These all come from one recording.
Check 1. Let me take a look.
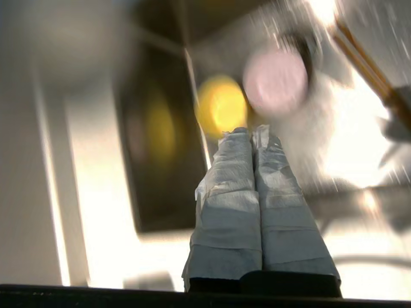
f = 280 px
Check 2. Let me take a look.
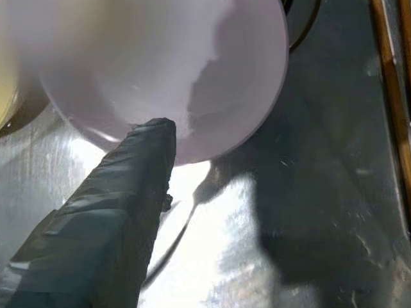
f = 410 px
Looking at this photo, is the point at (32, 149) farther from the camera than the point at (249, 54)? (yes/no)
Yes

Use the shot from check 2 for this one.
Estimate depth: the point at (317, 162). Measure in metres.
About 0.254 meters

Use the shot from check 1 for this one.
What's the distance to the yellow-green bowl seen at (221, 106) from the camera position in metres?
About 0.588 meters

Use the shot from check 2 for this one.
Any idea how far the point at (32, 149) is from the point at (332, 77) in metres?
About 0.183 meters

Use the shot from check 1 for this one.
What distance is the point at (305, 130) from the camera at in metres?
About 0.509 meters

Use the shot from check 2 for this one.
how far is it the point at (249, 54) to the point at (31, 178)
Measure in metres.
About 0.149 meters

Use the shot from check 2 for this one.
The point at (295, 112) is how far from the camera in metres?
About 0.251 meters

